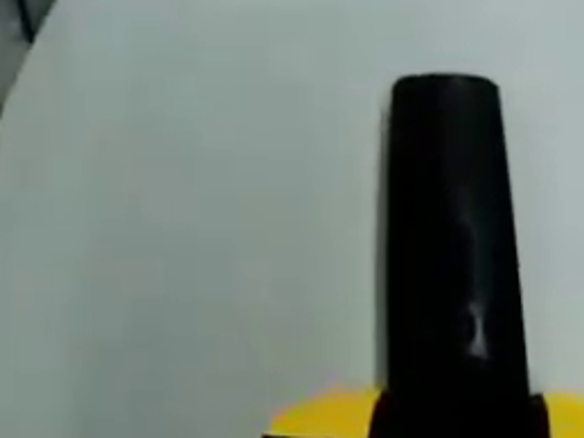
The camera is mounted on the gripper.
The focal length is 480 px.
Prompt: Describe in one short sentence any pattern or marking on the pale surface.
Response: The pale surface looks plain, with no clear pattern or marking.

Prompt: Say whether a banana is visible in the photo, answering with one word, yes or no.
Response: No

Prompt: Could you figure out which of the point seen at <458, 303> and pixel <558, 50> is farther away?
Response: Pixel <558, 50>

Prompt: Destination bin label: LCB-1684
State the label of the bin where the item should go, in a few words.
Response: LCB-1684

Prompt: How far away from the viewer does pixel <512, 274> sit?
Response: 11.6 cm

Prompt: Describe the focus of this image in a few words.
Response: Soft and slightly blurry

